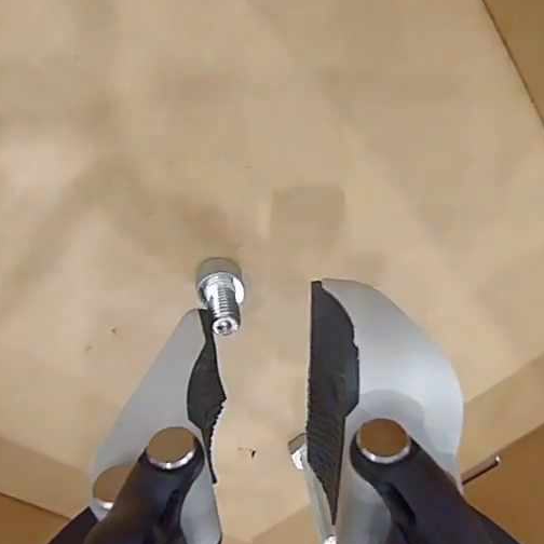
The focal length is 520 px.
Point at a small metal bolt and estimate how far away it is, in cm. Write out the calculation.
Pixel: (221, 276)
Endpoints: (215, 257), (230, 333)
Apparent span = √((230 − 215)² + (333 − 257)²) = 77 px
Actual span ≈ 2.1 cm
Depth = focal length × actual span / apparent span = 520 × 2.1 / 77 = 14.2 cm
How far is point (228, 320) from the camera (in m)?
0.133
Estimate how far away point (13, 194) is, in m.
0.117
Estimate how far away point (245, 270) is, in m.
0.141
